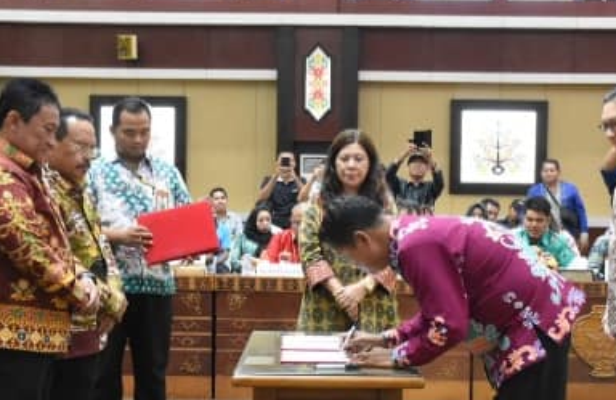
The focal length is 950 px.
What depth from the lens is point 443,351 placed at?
2.39 meters

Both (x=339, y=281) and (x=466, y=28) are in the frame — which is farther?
(x=466, y=28)

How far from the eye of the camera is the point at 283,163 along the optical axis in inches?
328

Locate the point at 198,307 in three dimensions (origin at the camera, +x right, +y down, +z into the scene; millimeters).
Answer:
(-600, 589, 5219)

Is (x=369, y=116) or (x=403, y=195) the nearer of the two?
(x=403, y=195)

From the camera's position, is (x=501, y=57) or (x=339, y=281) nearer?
(x=339, y=281)

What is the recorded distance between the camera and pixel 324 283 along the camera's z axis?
3464 mm

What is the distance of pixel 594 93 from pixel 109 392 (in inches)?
350

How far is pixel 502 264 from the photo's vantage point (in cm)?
244

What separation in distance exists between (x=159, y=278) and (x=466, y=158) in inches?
317

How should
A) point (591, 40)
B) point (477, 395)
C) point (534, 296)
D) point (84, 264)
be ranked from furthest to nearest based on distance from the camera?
point (591, 40)
point (477, 395)
point (84, 264)
point (534, 296)

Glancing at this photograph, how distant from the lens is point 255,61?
38.1ft

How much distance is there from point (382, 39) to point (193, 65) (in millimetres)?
2297

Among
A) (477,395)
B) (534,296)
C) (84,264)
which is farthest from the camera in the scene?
(477,395)

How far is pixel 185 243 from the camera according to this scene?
3.60 m

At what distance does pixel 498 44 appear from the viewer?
11.4 meters

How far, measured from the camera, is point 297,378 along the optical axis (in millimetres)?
2397

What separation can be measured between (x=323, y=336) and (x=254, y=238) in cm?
432

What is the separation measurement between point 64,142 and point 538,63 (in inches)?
357

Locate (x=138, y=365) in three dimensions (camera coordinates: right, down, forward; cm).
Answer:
(-70, 69, 396)

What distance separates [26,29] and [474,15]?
5.38m

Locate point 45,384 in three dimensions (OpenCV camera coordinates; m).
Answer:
(-0.75, 0.53, 2.74)

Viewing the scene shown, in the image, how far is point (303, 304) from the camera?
3585 millimetres
